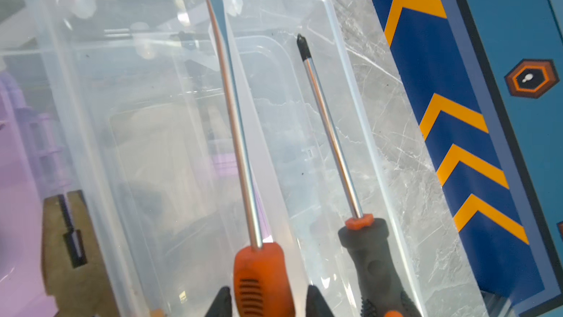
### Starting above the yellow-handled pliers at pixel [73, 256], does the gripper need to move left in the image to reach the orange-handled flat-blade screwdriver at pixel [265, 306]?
no

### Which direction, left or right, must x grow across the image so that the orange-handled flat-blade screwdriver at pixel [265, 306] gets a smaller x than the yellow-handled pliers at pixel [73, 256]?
left

